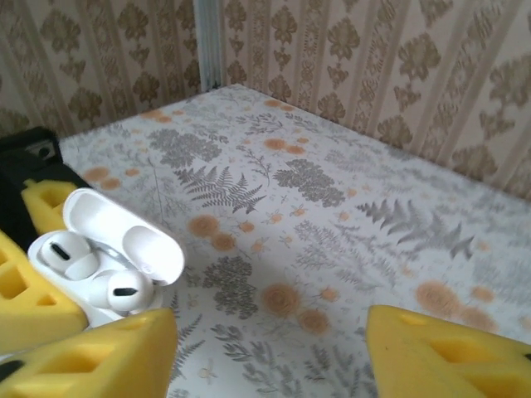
Is 'go left' good advice for getting the gripper to the lid, judging by the camera view?
[A] yes
[B] no
-> [A]
A vertical line starts at the photo's centre and slides sideways. To reach a side edge without ever crossing the white earbud at (67,253), which way should it slide, left or right?
[A] right
[B] left
-> [A]
